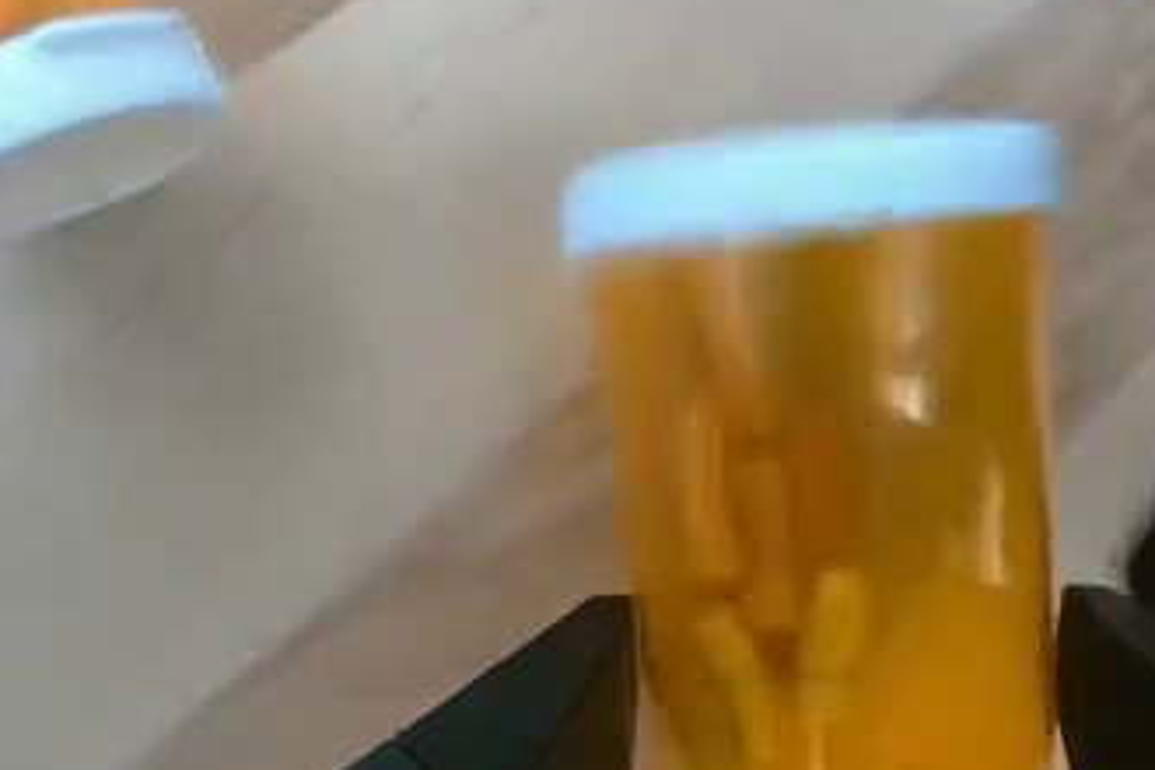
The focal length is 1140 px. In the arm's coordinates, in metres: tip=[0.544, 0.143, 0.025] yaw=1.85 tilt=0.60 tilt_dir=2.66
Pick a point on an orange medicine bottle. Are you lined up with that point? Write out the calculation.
Orange medicine bottle: at (827, 544)
Where the gripper would land if lowered straight down: (856, 634)
Offset right in the image ≈ -0.011 m
Offset up in the image ≈ 0.009 m
Image right, in the arm's axes = (cos(yaw), sin(yaw)) = (cos(1.85), sin(1.85)) = (-0.276, 0.961)
Image up, in the arm's axes = (-sin(yaw), cos(yaw)) = (-0.961, -0.276)
Move = offset right × image right + offset up × image up = -0.011 × (-0.276, 0.961) + 0.009 × (-0.961, -0.276) = (-0.006, -0.013) m
New position = tip + move = (0.544, 0.143) + (-0.006, -0.013) = (0.538, 0.130) m
Length of the move = √((-0.006)² + (-0.013)²) = 0.014 m
Lined up (within 0.02 m)? 0.014 < 0.02, so yes
